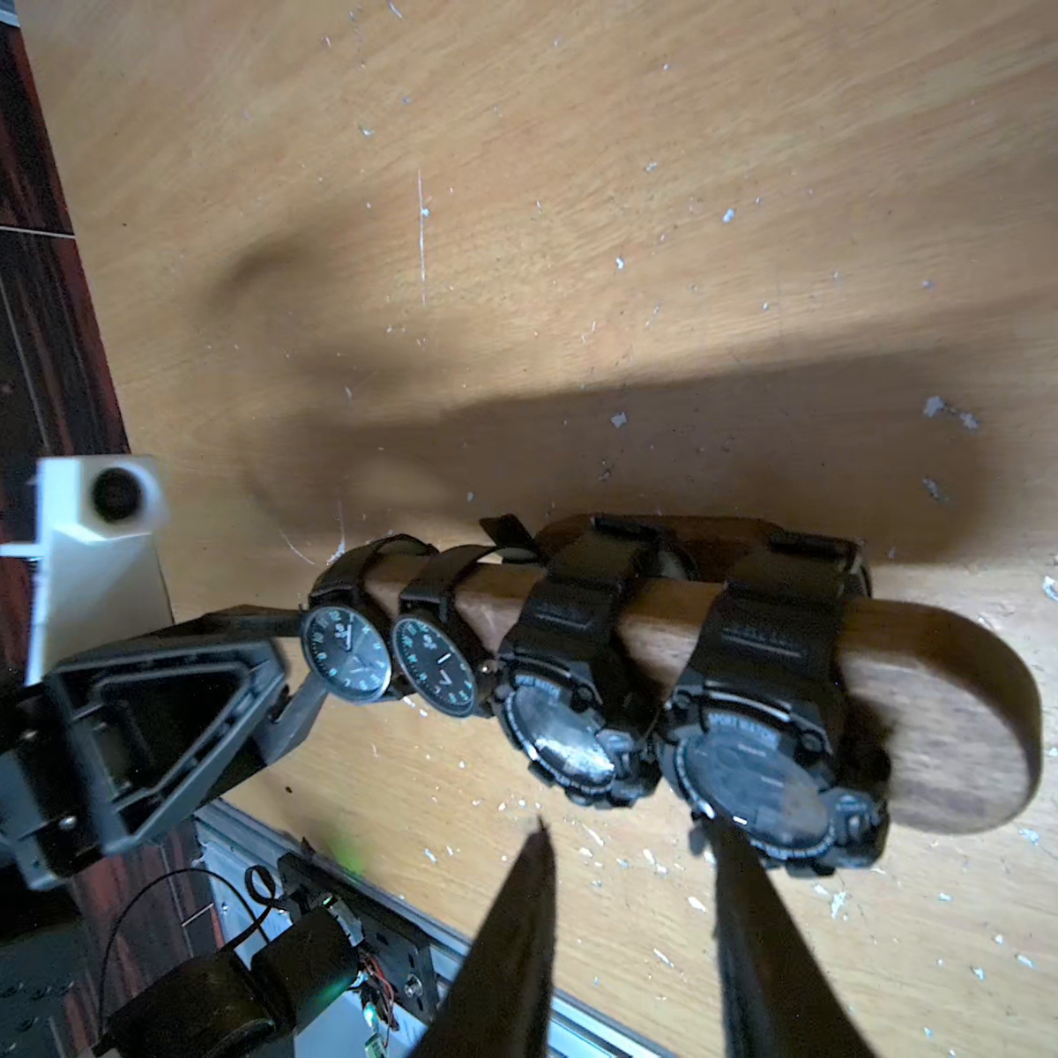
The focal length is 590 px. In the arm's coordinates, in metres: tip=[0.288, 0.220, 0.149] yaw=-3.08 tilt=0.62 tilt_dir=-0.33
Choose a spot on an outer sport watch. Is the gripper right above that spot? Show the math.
Outer sport watch: at (762, 789)
Spot straight below the gripper: (723, 740)
Error right in the picture ~ 0.007 m
Error up in the picture ~ -0.011 m
Picture right, in the arm's axes = (cos(yaw), sin(yaw)) = (cos(-3.08), sin(-3.08)) = (-0.998, -0.062)
Picture up, in the arm's axes = (-sin(yaw), cos(yaw)) = (0.062, -0.998)
Move = error right * picture right + error up * picture up = 0.007 * (-0.998, -0.062) + (-0.011) * (0.062, -0.998) = (-0.008, 0.011) m
New position = tip + move = (0.288, 0.220) + (-0.008, 0.011) = (0.280, 0.231) m
Length of the move = sqrt((-0.008)**2 + 0.011**2) = 0.014 m
Lined up (within 0.02 m)? 0.014 < 0.02, so yes
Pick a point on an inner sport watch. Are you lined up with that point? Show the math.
Inner sport watch: at (568, 742)
Spot straight below the gripper: (723, 740)
Error right in the picture ~ -0.047 m
Error up in the picture ~ -0.020 m
Picture right, in the arm's axes = (cos(yaw), sin(yaw)) = (cos(-3.08), sin(-3.08)) = (-0.998, -0.062)
Picture up, in the arm's axes = (-sin(yaw), cos(yaw)) = (0.062, -0.998)
Move = error right * picture right + error up * picture up = -0.047 * (-0.998, -0.062) + (-0.020) * (0.062, -0.998) = (0.046, 0.023) m
New position = tip + move = (0.288, 0.220) + (0.046, 0.023) = (0.334, 0.243) m
Length of the move = sqrt(0.046**2 + 0.023**2) = 0.051 m
Lined up (within 0.02 m)? 0.051 >= 0.02, so no
